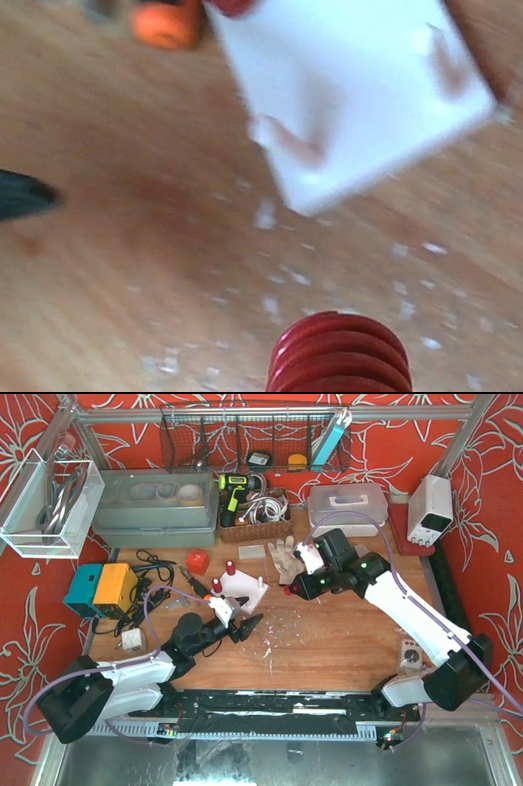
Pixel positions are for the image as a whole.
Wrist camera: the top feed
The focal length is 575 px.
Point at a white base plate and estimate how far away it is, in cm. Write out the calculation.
Location: (347, 57)
Opposite edges: (247, 101), (441, 0)
Size in pixels = sqrt((441 - 247)^2 + (101 - 0)^2) = 219 px
Actual size: about 12.1 cm
Depth = focal length * actual size / size in pixels = 575 * 12.1 / 219 = 31.8 cm
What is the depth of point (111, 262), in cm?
36.6
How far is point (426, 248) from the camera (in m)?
0.30
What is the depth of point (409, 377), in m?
0.11
